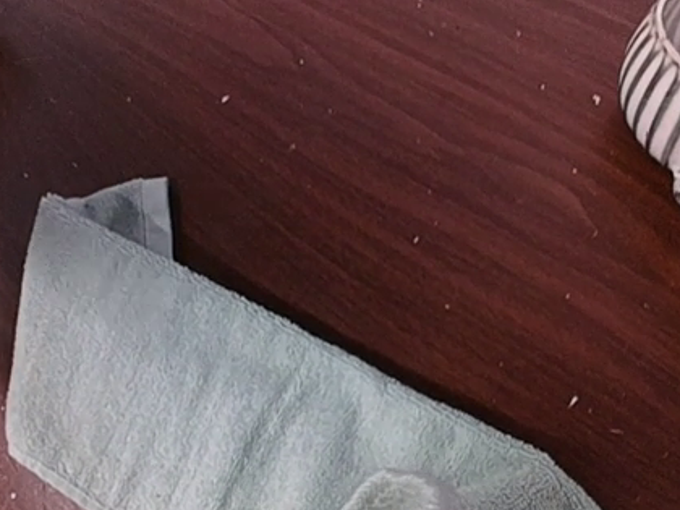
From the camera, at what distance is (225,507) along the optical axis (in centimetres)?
21.9

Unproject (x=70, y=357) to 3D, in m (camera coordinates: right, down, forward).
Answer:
(-0.138, 0.050, 0.254)

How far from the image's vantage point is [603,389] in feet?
0.707

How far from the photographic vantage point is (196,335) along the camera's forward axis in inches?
9.83

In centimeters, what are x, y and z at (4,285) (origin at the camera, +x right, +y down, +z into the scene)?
(-22.0, 1.8, 31.4)

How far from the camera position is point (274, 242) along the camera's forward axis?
28.2 centimetres

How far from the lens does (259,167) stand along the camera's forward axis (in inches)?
11.99

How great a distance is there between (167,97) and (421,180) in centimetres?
18.6

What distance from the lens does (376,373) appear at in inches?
9.08

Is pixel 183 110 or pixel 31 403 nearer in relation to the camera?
pixel 31 403

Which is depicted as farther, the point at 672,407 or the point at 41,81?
the point at 41,81

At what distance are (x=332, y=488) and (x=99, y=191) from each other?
21.6 cm

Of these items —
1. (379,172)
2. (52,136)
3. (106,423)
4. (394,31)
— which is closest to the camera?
(106,423)

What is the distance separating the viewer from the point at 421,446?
214 mm

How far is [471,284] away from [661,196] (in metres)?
0.112

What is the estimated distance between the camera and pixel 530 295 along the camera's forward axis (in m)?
0.242

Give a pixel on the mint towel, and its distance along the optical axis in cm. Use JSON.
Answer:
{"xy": [264, 473], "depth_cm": 22.2}

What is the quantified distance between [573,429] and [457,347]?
64mm
